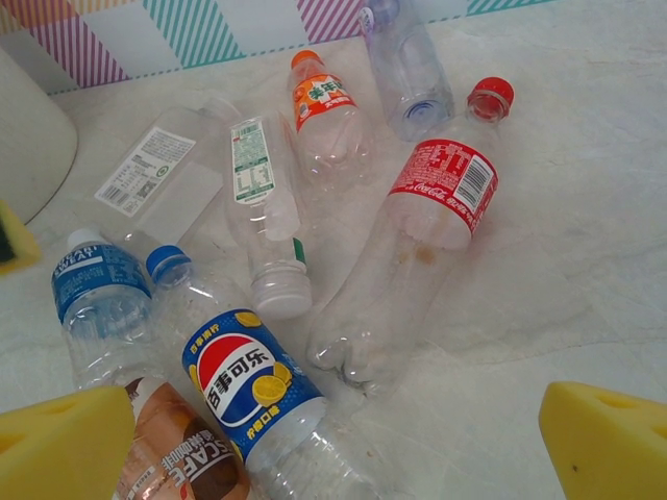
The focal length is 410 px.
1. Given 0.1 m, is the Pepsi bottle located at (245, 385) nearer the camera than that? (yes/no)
No
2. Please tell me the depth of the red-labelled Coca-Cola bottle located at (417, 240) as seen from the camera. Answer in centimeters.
23.9 cm
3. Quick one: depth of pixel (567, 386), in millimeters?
84 mm
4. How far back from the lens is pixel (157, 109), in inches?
18.8 in
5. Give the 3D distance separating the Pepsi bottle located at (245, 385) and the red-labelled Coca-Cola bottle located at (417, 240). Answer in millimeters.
127 mm
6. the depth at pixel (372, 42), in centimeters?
35.9 cm
